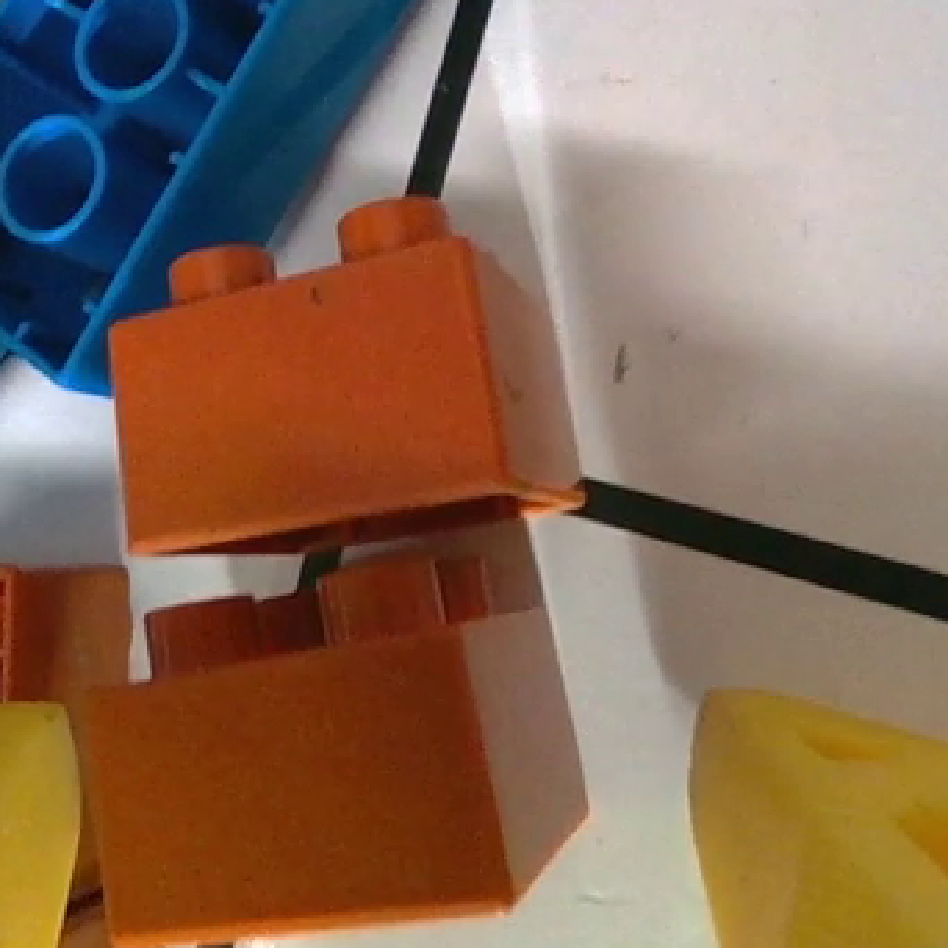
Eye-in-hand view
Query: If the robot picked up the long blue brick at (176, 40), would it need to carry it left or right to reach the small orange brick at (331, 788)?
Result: right
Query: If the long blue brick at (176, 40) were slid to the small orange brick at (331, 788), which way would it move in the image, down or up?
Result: down
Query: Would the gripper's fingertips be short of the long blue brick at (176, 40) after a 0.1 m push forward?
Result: no
